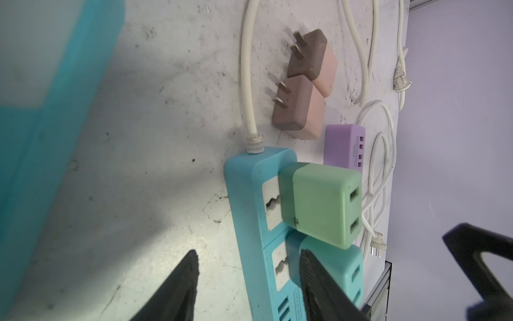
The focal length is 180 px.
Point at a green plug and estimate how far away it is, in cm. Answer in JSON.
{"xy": [319, 205], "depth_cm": 10.7}
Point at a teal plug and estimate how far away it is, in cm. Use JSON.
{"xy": [344, 269], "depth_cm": 10.9}
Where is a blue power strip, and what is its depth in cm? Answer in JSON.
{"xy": [250, 208], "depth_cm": 12.2}
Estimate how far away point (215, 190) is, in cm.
13.1
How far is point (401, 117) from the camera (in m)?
0.537
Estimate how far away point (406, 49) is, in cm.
46.5
